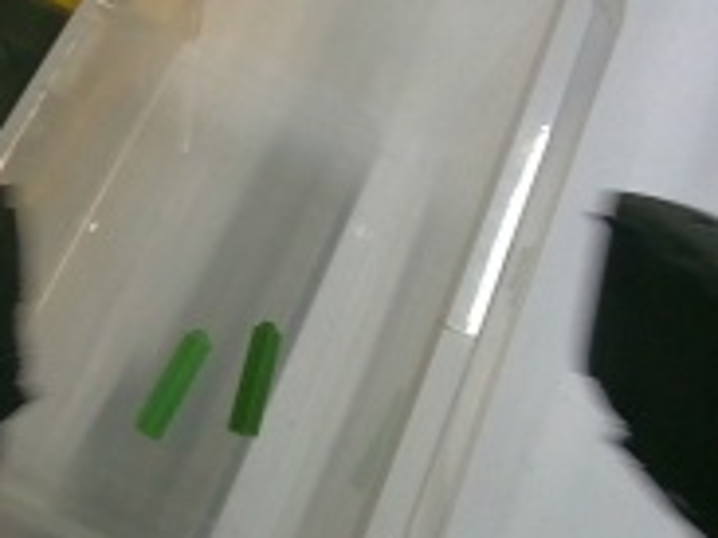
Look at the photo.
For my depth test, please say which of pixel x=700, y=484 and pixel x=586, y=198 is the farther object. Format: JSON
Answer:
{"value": "pixel x=586, y=198"}
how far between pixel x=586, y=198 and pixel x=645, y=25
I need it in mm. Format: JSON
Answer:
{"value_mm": 63}
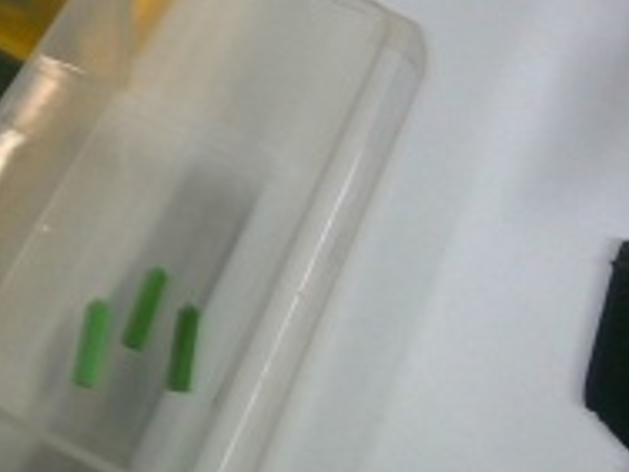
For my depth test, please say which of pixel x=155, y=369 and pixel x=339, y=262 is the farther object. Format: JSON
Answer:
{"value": "pixel x=155, y=369"}
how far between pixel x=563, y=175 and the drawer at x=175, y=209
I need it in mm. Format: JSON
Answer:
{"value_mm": 146}
